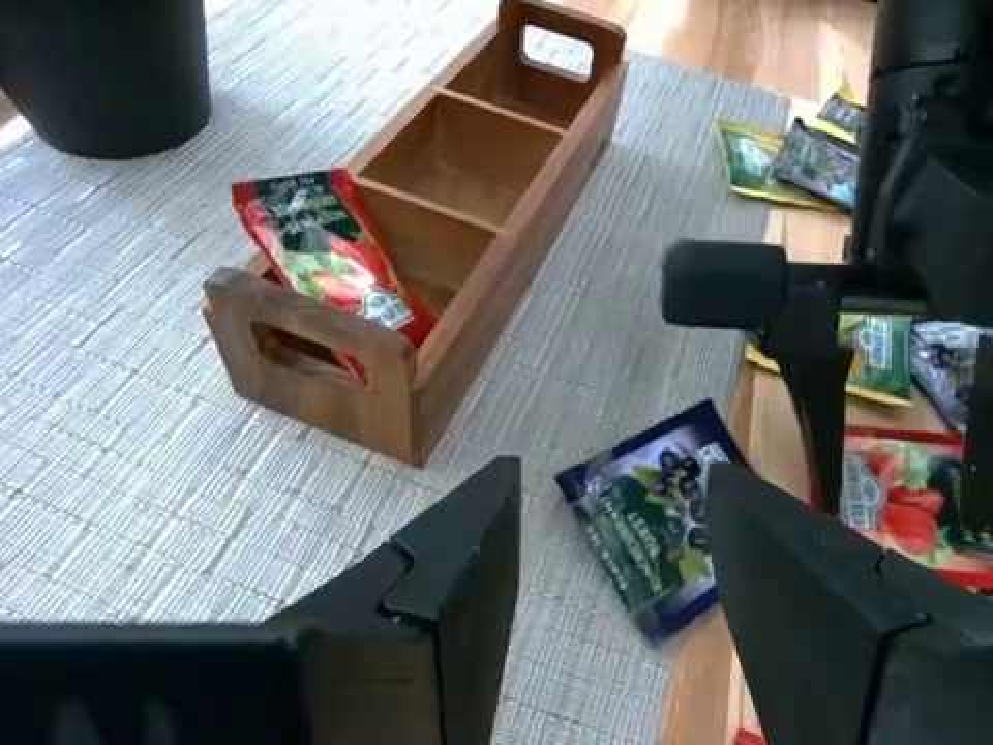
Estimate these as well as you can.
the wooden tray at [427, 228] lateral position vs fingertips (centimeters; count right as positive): -6.7
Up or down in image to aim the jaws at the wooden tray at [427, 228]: up
